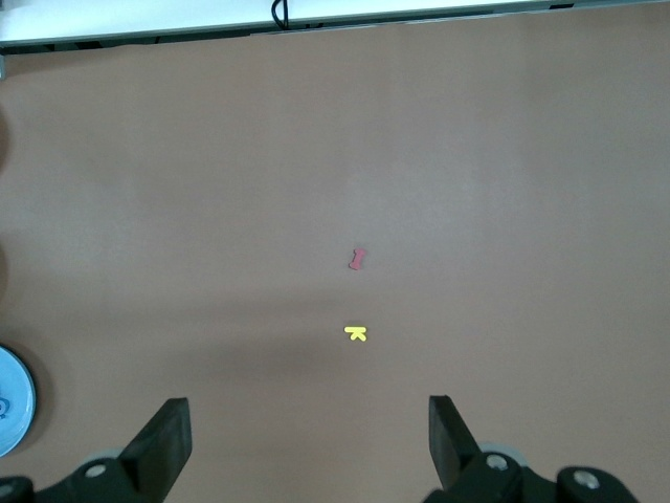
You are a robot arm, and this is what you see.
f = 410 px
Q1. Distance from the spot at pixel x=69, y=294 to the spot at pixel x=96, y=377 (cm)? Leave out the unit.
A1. 14

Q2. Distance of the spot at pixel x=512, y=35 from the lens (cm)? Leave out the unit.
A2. 62

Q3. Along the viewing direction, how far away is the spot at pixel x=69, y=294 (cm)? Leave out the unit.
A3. 66

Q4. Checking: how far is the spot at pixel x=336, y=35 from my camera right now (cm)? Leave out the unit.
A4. 64

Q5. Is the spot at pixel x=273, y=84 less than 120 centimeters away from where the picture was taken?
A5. Yes.

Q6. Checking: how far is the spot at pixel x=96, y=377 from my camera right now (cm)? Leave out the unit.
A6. 66

